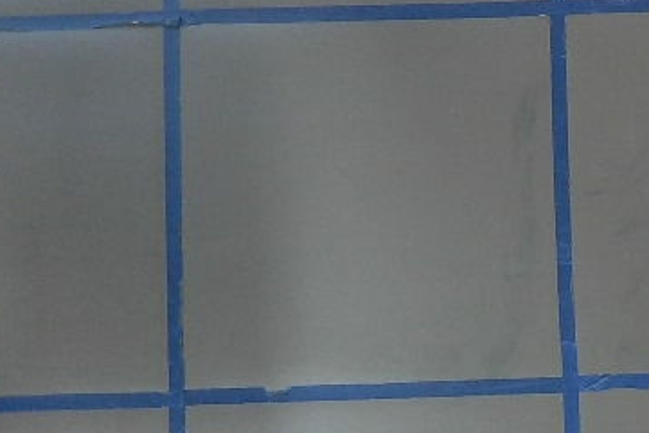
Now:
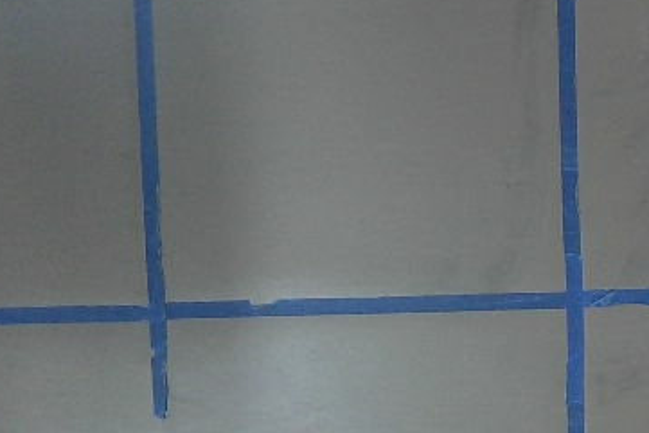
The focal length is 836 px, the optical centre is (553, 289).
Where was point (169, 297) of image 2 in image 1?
[189, 384]
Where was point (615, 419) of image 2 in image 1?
out of view
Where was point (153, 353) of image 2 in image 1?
out of view
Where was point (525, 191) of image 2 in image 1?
[524, 283]
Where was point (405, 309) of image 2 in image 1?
[411, 395]
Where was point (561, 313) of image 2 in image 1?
[558, 397]
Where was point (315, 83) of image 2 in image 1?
[330, 186]
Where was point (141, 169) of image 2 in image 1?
[166, 265]
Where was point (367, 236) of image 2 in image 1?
[376, 326]
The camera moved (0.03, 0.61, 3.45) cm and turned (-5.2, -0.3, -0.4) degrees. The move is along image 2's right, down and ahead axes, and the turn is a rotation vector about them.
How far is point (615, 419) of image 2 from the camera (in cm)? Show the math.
Match in image 1: out of view, so can't triangulate
Estimated depth ≈ 49.8 cm
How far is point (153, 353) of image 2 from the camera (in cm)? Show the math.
Match in image 1: out of view, so can't triangulate
Estimated depth ≈ 49.2 cm
